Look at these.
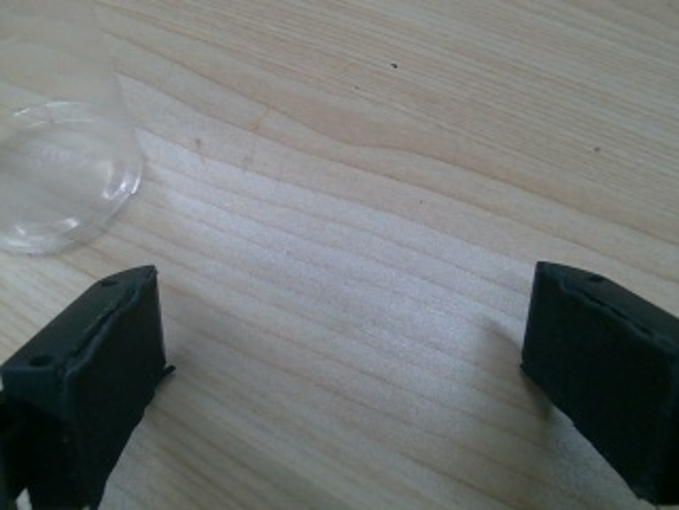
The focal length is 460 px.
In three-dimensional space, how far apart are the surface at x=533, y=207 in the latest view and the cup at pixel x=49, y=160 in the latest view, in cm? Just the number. 13.4
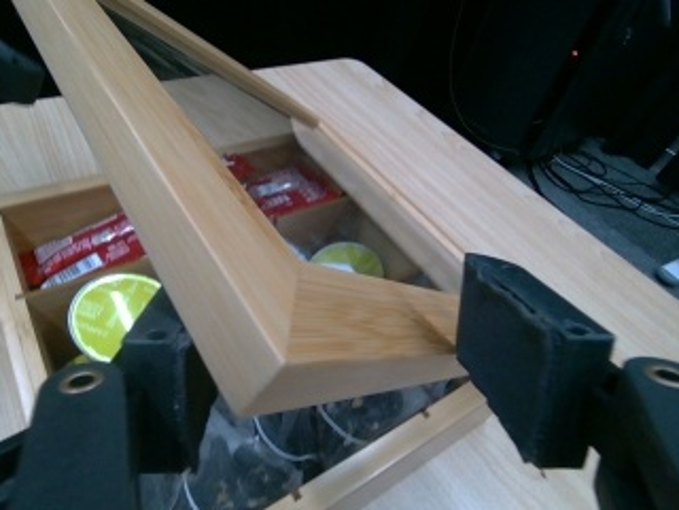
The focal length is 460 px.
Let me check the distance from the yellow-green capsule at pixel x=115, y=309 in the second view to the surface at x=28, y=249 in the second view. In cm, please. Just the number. 9.9
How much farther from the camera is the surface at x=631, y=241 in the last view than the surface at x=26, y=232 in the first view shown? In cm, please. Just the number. 153.2
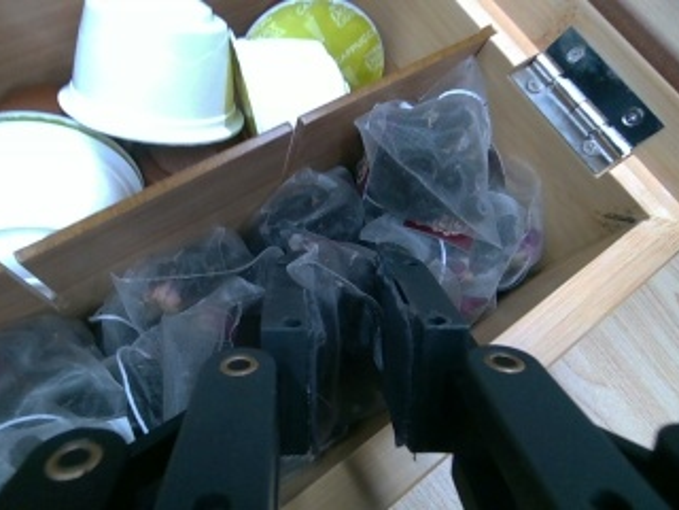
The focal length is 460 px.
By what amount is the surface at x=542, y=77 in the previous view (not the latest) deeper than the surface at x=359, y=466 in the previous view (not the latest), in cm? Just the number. 129.3
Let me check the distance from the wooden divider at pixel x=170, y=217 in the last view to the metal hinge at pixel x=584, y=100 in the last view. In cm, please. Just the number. 12.0
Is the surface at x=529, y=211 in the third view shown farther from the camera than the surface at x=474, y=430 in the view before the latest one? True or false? false
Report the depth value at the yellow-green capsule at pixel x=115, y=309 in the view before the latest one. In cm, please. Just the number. 21.5
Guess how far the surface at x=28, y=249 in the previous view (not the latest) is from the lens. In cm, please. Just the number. 26.5
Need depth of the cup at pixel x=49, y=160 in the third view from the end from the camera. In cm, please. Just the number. 12.4
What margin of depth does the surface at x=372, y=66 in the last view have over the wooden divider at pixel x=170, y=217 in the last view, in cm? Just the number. 5.2
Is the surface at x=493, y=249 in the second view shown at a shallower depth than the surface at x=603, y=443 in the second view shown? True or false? false
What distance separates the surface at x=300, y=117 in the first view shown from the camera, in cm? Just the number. 13.7
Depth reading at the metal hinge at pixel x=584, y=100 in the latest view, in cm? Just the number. 13.8
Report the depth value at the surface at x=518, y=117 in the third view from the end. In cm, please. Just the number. 14.2
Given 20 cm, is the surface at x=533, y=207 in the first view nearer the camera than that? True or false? true
